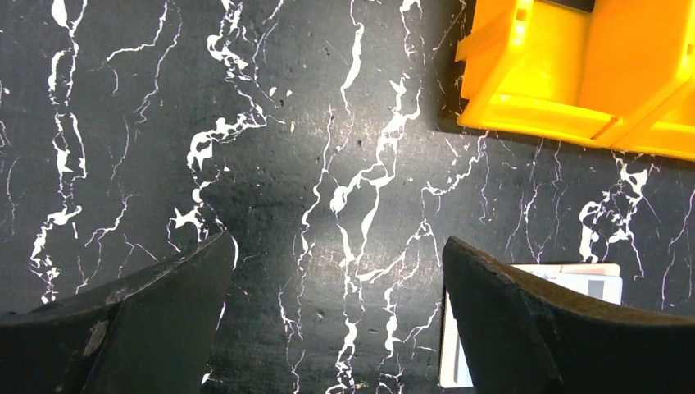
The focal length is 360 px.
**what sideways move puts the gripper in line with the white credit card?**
21.4 cm right to line up with the white credit card.

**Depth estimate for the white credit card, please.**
Somewhere near 29.0 cm.

